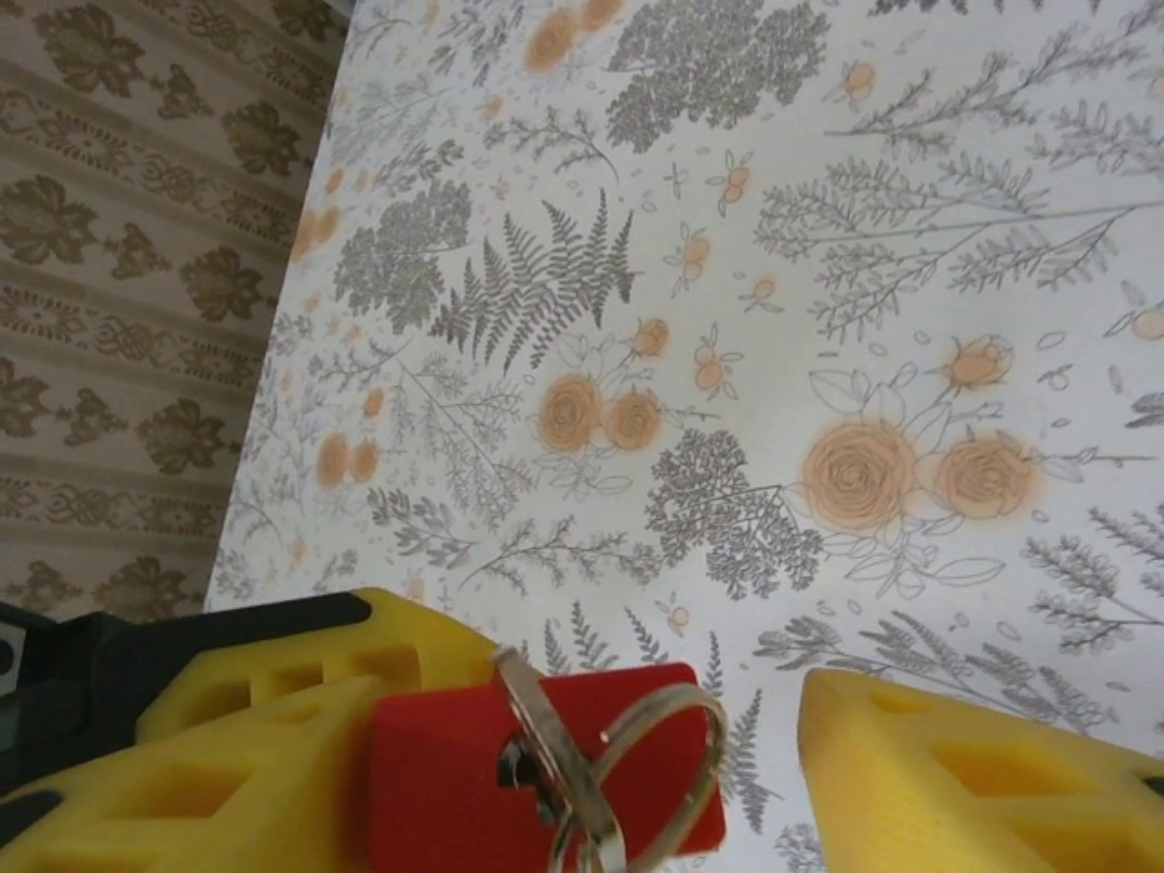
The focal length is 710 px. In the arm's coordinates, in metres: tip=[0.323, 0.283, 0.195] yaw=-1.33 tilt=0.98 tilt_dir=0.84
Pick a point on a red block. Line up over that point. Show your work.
Red block: pixel (428, 792)
Spot straight below the gripper: (596, 706)
Gap right in the picture ≈ -0.005 m
Gap up in the picture ≈ -0.008 m
Picture right, in the arm's axes = (cos(yaw), sin(yaw)) = (cos(-1.33), sin(-1.33)) = (0.238, -0.971)
Picture up, in the arm's axes = (-sin(yaw), cos(yaw)) = (0.971, 0.238)
Move = gap right × picture right + gap up × picture up = -0.005 × (0.238, -0.971) + (-0.008) × (0.971, 0.238) = (-0.009, 0.003) m
Target = tip + move = (0.323, 0.283) + (-0.009, 0.003) = (0.314, 0.286) m
Distance to move = √((-0.009)² + 0.003²) = 0.009 m
Lined up before the move (within 0.02 m)? 0.009 < 0.02, so yes
